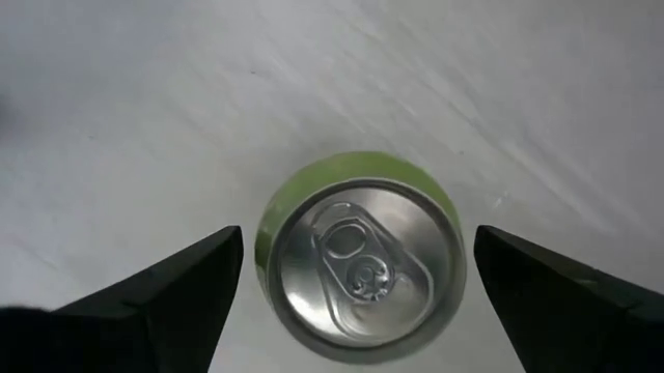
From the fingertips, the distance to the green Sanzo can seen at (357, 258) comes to 0.016 m.
